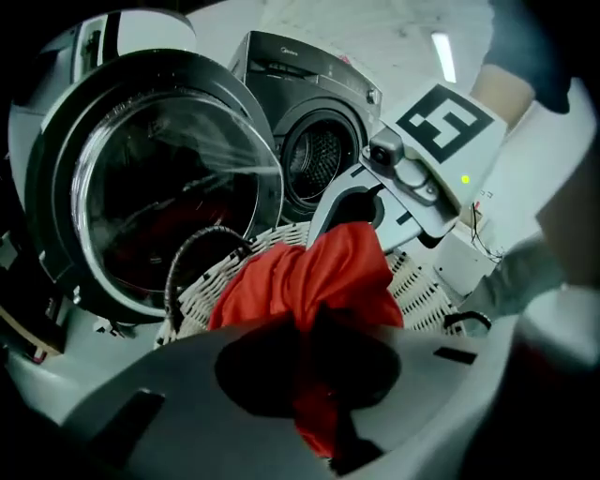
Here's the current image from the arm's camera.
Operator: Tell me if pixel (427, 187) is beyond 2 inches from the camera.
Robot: yes
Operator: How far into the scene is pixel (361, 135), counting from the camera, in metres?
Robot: approx. 0.46 metres
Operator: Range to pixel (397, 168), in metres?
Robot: approx. 0.09 metres
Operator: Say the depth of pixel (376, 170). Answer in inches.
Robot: approx. 4 inches
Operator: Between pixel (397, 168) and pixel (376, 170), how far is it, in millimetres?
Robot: approx. 23 millimetres
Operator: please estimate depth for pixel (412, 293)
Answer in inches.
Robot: approx. 8 inches
